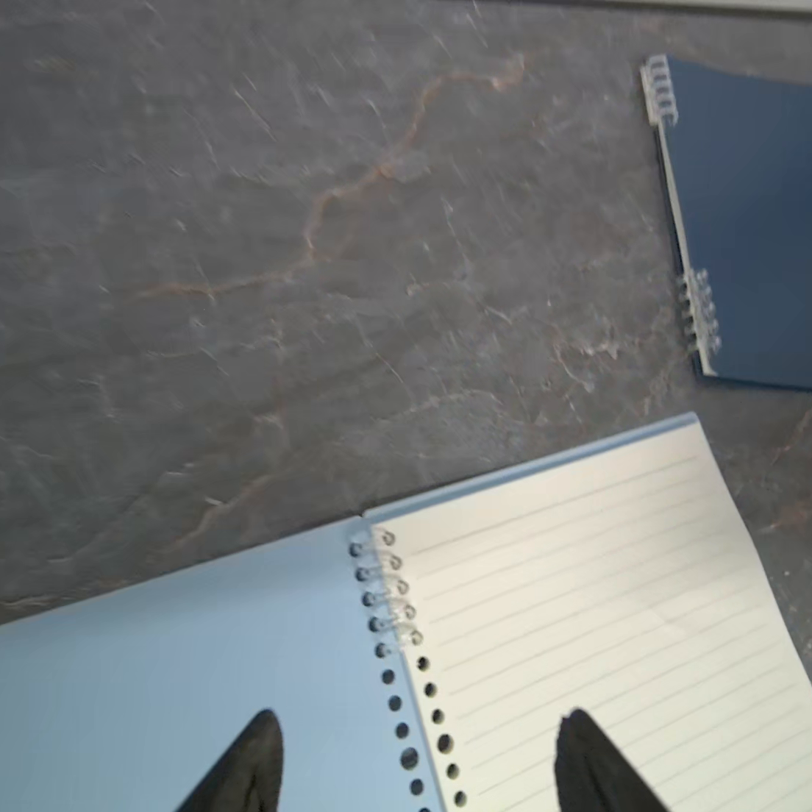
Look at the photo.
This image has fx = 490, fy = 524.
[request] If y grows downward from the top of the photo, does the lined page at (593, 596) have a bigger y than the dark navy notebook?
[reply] yes
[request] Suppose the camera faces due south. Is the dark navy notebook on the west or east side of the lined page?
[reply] west
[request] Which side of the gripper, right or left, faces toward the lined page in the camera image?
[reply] right
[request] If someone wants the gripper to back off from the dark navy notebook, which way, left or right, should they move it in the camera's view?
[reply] left
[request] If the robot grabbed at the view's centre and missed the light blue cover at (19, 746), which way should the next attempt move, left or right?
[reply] left
